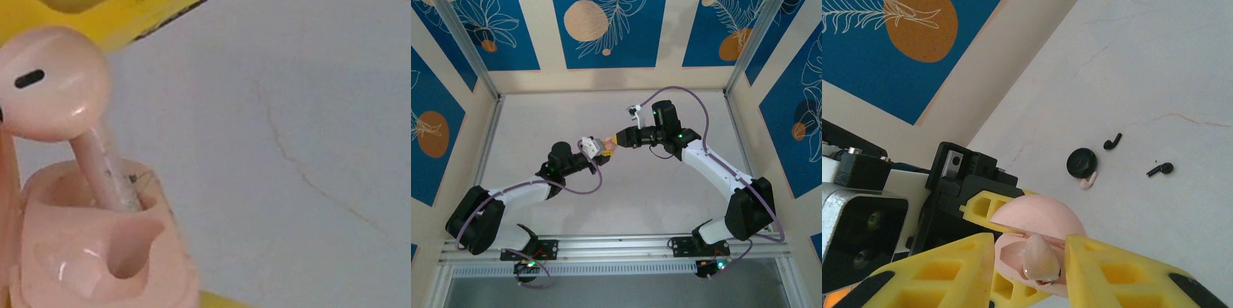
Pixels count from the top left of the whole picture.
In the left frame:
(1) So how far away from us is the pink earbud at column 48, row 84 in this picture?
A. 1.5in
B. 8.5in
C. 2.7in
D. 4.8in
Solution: C
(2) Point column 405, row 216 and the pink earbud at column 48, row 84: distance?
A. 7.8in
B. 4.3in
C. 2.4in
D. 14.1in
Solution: D
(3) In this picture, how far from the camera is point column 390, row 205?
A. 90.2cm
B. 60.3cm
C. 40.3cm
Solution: C
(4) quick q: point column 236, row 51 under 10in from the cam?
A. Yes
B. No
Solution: B
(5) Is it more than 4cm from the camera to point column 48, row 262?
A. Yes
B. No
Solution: A
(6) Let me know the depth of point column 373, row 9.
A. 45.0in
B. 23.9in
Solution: B
